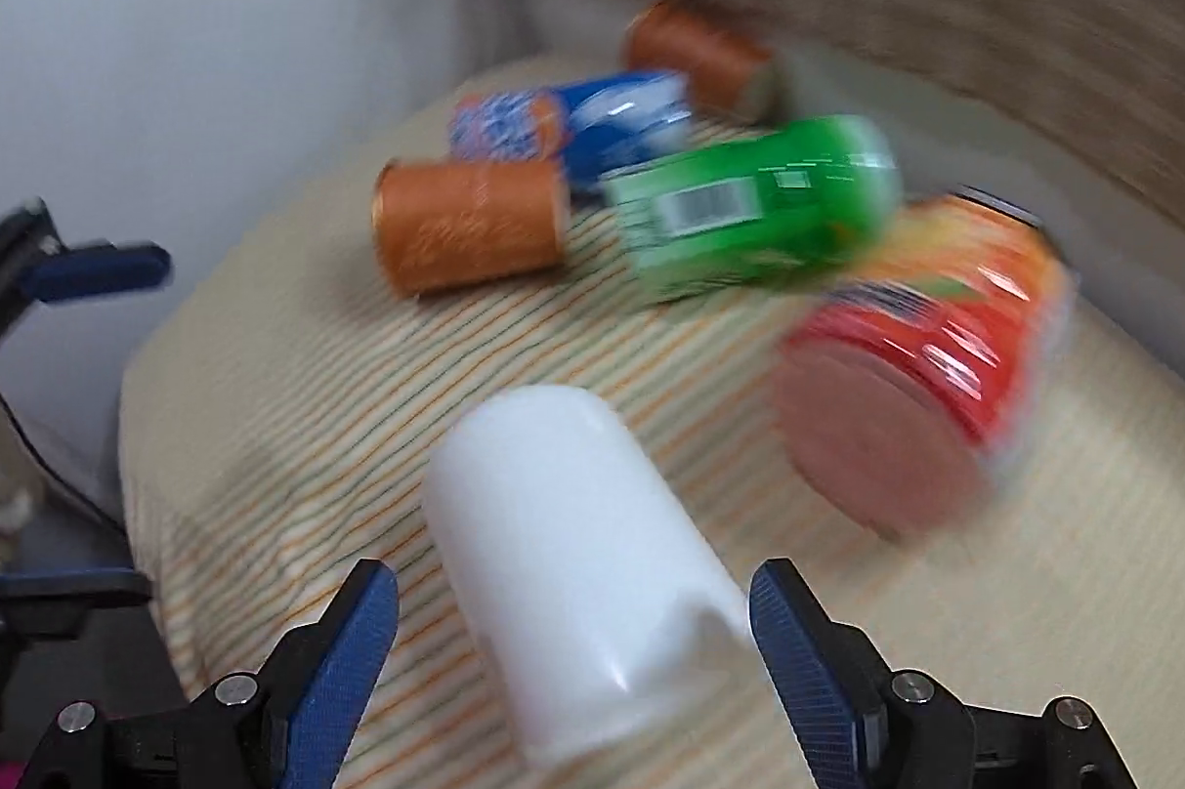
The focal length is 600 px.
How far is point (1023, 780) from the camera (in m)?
0.05
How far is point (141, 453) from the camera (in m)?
0.31
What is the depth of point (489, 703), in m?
0.19
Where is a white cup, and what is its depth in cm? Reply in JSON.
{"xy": [577, 562], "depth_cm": 13.9}
